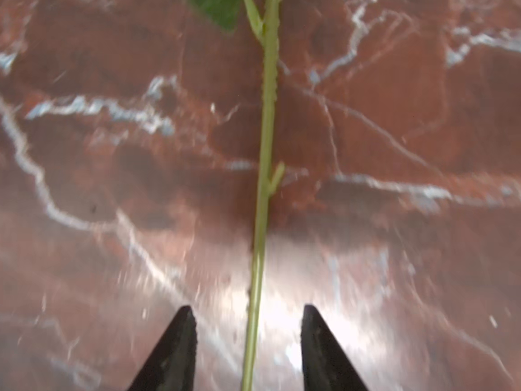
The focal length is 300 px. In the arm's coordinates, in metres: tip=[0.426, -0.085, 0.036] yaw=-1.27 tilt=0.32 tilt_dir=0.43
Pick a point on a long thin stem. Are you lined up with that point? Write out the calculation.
Long thin stem: at (253, 333)
Spot straight below the gripper: (247, 277)
Error right in the image ≈ 0.002 m
Error up in the image ≈ -0.024 m
Image right, in the arm's axes = (cos(yaw), sin(yaw)) = (cos(-1.27), sin(-1.27)) = (0.296, -0.955)
Image up, in the arm's axes = (-sin(yaw), cos(yaw)) = (0.955, 0.296)
Move = error right × image right + error up × image up = 0.002 × (0.296, -0.955) + (-0.024) × (0.955, 0.296) = (-0.022, -0.009) m
Goal = tip + move = (0.426, -0.085) + (-0.022, -0.009) = (0.404, -0.094) m
Distance to move = √((-0.022)² + (-0.009)²) = 0.024 m
Lined up (within 0.02 m)? 0.024 ≥ 0.02, so no
